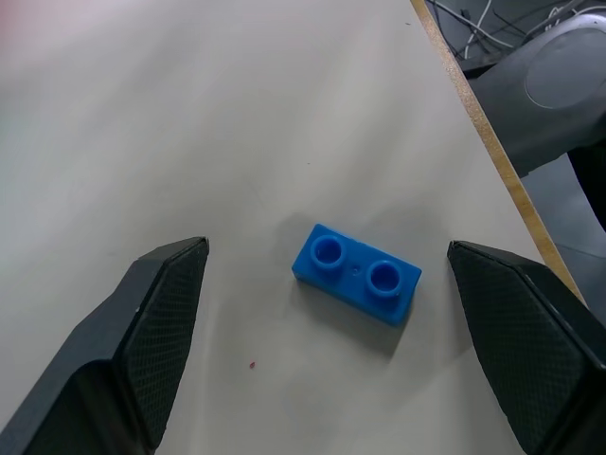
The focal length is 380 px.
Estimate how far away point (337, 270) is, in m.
0.100
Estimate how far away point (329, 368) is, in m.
0.099
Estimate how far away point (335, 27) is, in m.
0.150
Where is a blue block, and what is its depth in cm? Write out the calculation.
Location: (375, 282)
Endpoints: (303, 246), (410, 299)
Size in the image = √((410 − 303)² + (299 − 246)²) = 119 px
True size ≈ 3.1 cm
Distance from the camera = focal length × true size / size in the image = 380 × 3.1 / 119 = 9.9 cm
